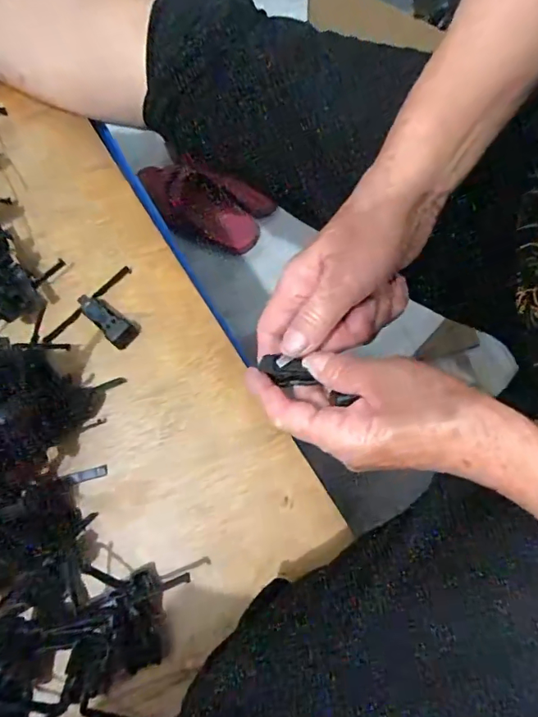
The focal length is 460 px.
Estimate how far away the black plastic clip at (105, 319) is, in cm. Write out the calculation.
Edges: (81, 296), (133, 341)
Physical size ≈ 5.2 cm
Size in pixels = √((133 − 81)² + (341 − 296)²) = 69 px
Depth = focal length × physical size / size in pixels = 460 × 5.2 / 69 = 34.7 cm
